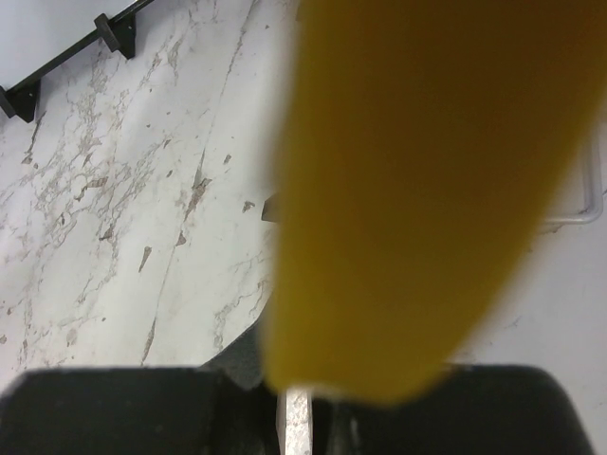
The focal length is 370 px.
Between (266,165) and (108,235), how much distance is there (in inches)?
6.17

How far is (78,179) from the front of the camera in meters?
0.350

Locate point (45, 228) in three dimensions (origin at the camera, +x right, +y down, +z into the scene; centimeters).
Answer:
(-24.7, 0.0, 35.3)

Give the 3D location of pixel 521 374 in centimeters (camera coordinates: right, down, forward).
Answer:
(2.0, 1.3, 3.3)

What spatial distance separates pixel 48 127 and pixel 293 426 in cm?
39.1

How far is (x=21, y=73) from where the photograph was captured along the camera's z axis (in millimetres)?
377

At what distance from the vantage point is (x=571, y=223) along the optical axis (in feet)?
0.593

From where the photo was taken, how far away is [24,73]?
37.7 centimetres

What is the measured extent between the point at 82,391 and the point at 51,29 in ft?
1.466

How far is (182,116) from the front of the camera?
1.023ft

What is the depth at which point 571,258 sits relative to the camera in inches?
7.00

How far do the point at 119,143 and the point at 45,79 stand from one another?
0.176m

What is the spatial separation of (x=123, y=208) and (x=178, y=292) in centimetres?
10.0

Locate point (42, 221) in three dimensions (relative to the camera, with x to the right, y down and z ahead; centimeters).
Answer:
(-25.3, -0.7, 35.8)

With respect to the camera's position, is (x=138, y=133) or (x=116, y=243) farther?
(x=138, y=133)

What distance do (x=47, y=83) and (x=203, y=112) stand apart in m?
0.246

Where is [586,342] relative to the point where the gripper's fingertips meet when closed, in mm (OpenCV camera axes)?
(133, 32, 19)

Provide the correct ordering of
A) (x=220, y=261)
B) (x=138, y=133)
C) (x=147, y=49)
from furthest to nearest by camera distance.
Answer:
(x=147, y=49) > (x=138, y=133) > (x=220, y=261)

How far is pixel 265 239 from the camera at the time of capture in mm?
251

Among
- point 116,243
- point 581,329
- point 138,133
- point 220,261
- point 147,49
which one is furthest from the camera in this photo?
point 147,49

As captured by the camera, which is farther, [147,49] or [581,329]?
[147,49]

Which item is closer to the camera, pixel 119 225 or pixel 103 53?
pixel 119 225

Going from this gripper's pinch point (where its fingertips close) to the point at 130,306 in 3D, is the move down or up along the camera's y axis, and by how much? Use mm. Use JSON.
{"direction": "down", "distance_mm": 40}

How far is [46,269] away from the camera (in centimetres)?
33.7

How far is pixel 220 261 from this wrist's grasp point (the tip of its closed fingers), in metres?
0.125

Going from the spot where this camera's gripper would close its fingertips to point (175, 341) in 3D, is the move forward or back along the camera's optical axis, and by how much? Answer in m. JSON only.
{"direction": "forward", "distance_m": 0.111}

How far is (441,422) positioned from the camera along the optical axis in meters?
0.031
